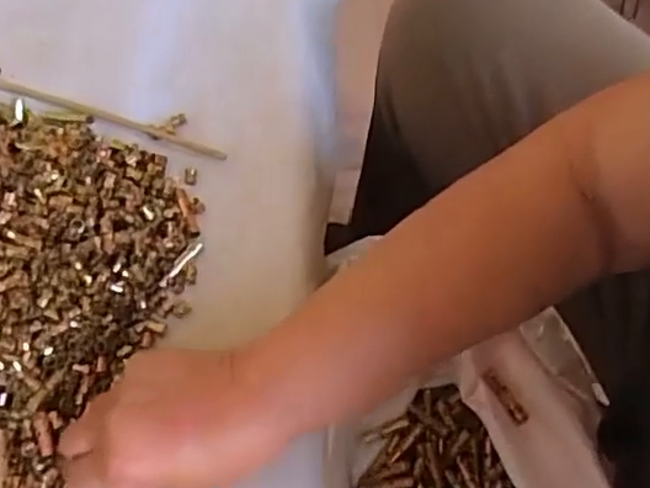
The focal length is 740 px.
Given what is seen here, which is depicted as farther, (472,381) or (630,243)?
(472,381)

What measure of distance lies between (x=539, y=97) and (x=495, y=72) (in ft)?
0.129

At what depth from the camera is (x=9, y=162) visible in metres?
0.501

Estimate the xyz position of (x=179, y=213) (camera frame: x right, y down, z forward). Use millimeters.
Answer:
(-101, -21, 517)

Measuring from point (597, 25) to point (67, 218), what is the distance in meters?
0.400

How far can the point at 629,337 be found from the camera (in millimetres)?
441

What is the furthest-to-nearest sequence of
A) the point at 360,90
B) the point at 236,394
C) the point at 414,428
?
the point at 360,90, the point at 414,428, the point at 236,394

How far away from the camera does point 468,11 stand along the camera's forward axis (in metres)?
0.554

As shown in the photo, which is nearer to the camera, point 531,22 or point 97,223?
point 97,223

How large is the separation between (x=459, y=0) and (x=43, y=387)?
395 millimetres

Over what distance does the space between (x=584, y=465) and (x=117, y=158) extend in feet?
1.239

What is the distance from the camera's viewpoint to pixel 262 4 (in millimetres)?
612

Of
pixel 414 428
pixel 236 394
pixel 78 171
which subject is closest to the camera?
pixel 236 394

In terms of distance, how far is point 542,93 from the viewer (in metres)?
0.565

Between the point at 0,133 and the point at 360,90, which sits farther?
the point at 360,90

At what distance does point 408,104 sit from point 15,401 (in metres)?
0.353

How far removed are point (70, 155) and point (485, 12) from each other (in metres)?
0.319

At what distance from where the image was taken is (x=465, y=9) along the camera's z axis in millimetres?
554

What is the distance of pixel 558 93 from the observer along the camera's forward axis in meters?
0.563

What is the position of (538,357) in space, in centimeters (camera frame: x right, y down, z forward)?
(14.5, 7.7, 50.3)

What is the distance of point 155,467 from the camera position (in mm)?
383

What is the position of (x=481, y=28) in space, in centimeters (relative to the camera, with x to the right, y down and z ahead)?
(11.9, -16.2, 55.8)

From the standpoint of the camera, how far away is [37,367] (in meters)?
0.464
